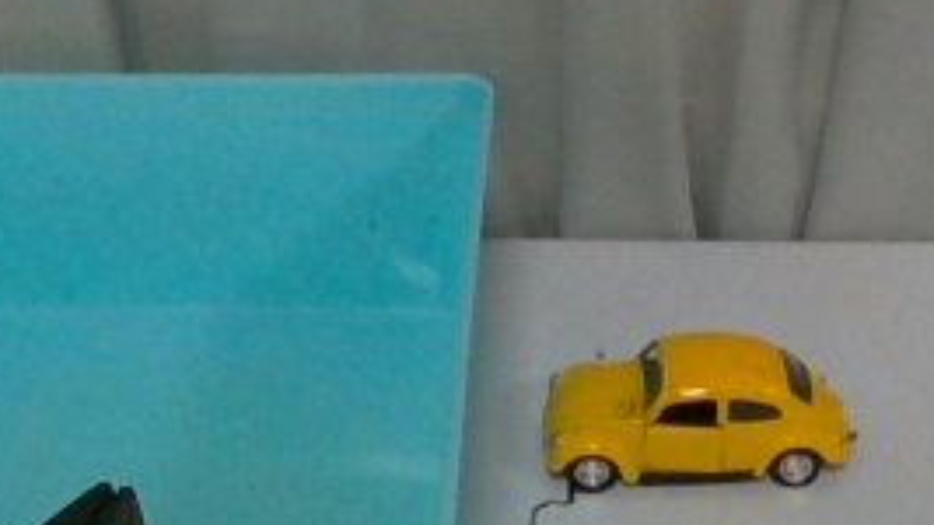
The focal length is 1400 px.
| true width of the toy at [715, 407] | 0.048 meters. |
